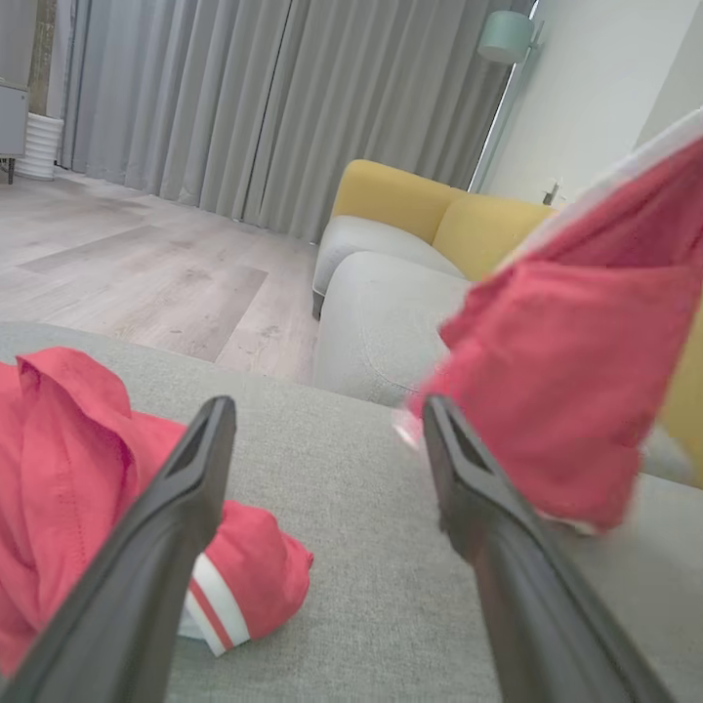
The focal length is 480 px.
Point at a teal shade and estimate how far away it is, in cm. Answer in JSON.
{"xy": [509, 27], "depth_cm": 261.1}
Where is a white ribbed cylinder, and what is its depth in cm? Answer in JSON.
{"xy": [36, 164], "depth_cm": 271.1}
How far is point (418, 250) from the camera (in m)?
2.061
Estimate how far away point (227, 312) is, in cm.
166.5
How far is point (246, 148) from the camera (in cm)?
336.0
